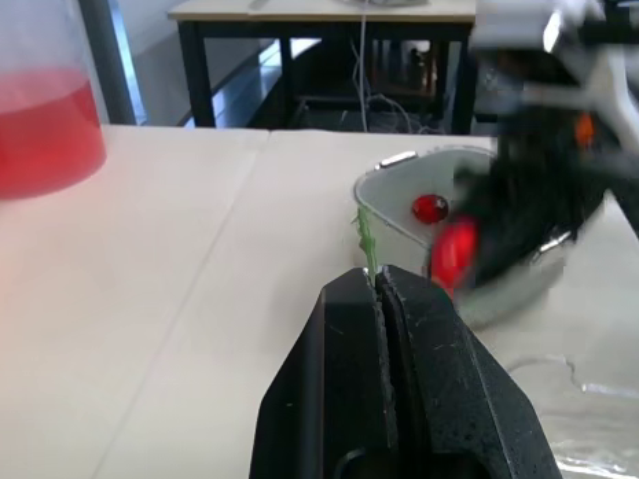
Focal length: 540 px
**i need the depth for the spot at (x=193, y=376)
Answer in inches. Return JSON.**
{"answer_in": 14.6}

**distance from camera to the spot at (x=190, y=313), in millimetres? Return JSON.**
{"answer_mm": 424}

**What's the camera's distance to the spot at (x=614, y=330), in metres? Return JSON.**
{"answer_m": 0.391}

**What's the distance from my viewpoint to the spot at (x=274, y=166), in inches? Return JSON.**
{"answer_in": 24.8}

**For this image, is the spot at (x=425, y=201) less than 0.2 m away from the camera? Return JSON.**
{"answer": false}

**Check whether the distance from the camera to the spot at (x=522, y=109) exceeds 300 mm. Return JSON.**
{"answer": false}

